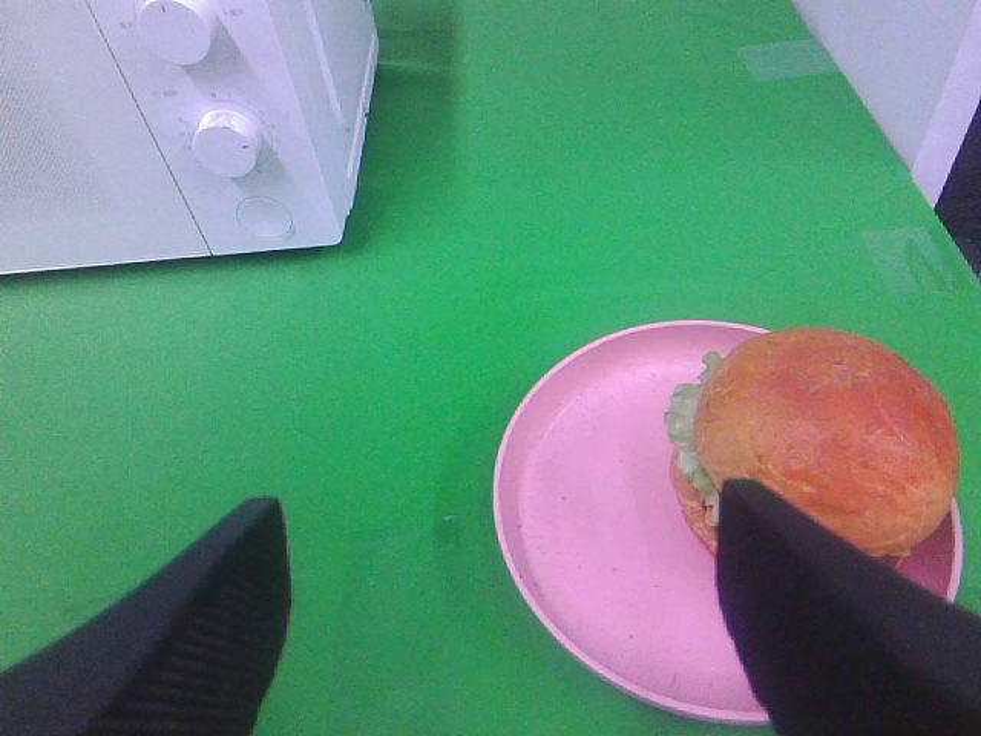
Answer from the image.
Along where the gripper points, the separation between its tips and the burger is 6 in.
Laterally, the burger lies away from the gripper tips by 5 in to the right.
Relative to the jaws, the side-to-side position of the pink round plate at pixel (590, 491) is 2 in to the right.
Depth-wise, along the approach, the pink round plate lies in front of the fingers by 9 in.
